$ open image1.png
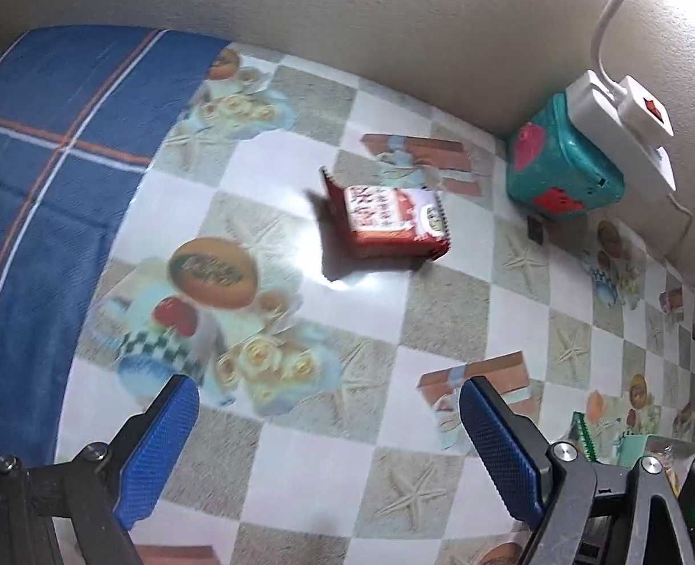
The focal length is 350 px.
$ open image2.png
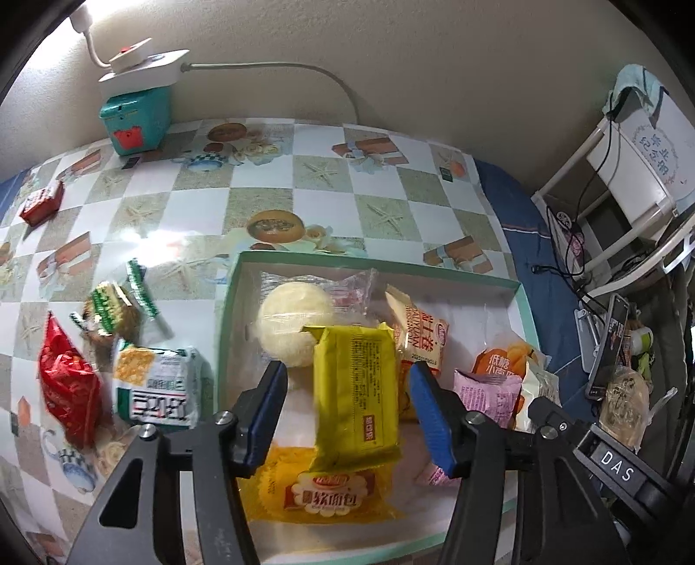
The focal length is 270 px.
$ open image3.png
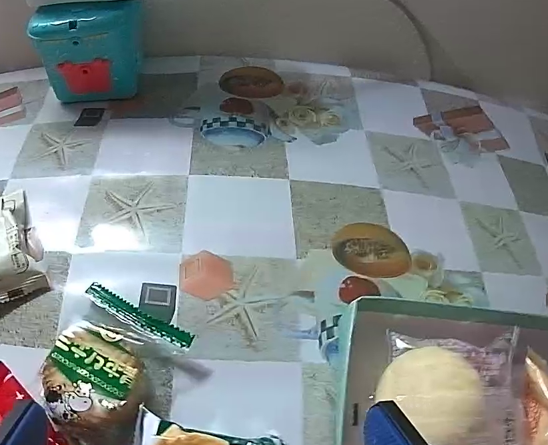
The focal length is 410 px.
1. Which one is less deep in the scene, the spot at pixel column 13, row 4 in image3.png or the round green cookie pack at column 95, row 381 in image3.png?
round green cookie pack at column 95, row 381 in image3.png
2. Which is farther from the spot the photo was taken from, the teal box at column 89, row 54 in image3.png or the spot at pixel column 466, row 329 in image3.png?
teal box at column 89, row 54 in image3.png
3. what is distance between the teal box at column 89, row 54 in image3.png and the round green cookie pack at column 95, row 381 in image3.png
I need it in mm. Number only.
222
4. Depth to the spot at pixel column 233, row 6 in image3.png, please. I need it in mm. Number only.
313
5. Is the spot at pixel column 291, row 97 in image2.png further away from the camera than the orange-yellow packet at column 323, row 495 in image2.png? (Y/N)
Y.
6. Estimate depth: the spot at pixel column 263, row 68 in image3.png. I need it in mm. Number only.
341
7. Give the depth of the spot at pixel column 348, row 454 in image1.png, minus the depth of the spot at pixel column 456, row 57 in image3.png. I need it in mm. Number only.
-176
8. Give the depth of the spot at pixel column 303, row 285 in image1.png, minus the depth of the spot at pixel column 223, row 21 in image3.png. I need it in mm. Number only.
-126
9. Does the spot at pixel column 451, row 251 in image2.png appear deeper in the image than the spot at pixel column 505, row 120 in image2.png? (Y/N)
N.
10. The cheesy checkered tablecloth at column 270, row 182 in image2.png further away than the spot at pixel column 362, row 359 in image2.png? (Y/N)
Y.
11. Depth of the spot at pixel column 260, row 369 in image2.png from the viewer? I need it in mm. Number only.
175
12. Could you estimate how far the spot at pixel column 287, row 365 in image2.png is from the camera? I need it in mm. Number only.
159
